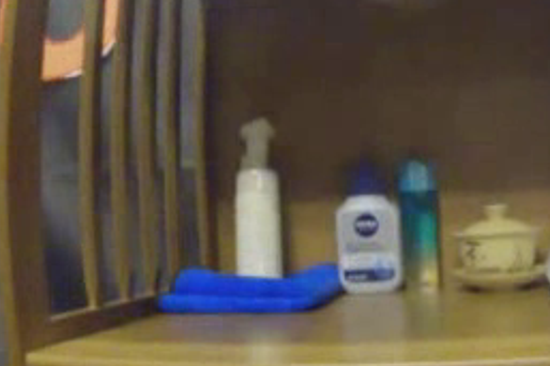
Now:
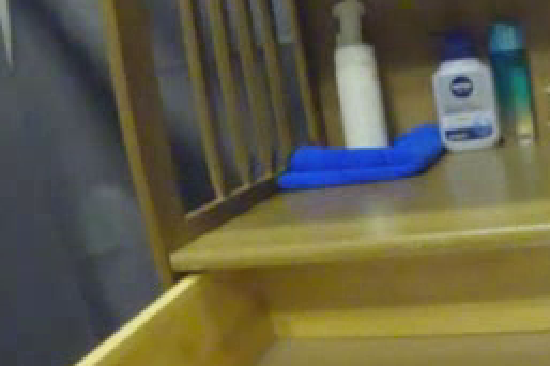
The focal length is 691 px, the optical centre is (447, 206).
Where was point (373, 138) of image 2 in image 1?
[267, 268]
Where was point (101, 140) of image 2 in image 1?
out of view
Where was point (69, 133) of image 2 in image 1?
out of view
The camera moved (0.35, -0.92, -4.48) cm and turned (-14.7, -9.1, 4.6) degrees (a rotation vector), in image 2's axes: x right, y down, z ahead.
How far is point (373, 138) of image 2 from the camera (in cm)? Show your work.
Match in image 1: (267, 268)
Lens distortion: too large to triangulate
Depth by eye ≈ 70.5 cm
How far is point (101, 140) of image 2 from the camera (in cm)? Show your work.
Match in image 1: out of view, so can't triangulate
Depth by eye ≈ 114.9 cm
